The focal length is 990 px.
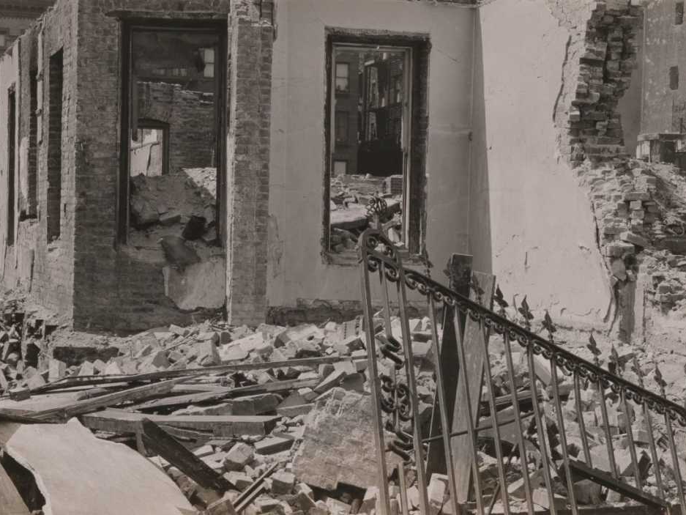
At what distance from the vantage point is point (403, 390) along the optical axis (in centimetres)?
442

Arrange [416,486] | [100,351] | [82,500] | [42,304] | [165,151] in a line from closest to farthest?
[82,500], [416,486], [100,351], [42,304], [165,151]

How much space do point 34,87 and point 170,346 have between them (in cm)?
634

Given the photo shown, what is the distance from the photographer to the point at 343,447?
17.7 feet

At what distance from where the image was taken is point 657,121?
34.0 metres

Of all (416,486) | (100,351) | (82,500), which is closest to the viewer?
(82,500)

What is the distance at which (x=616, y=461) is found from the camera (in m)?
5.81

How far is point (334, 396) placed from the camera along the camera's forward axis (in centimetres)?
557

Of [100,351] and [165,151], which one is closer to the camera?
[100,351]

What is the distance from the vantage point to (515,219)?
10.6 metres

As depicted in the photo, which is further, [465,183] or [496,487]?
[465,183]

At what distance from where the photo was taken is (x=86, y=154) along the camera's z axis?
35.3 ft

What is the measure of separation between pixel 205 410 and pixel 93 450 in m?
1.53

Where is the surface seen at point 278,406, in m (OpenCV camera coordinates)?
(-0.43, 1.00, 6.62)

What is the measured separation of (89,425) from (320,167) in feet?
17.8

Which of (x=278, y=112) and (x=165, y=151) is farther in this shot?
(x=165, y=151)

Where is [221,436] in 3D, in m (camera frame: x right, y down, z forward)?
(-0.75, 1.11, 6.13)

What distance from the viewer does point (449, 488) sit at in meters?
4.63

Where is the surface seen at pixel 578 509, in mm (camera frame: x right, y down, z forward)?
(1154, 1233, 4856)

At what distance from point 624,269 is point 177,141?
366 inches

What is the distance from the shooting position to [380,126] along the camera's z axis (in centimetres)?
3627

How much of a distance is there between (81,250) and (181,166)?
20.1ft

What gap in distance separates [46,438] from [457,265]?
2.23 meters
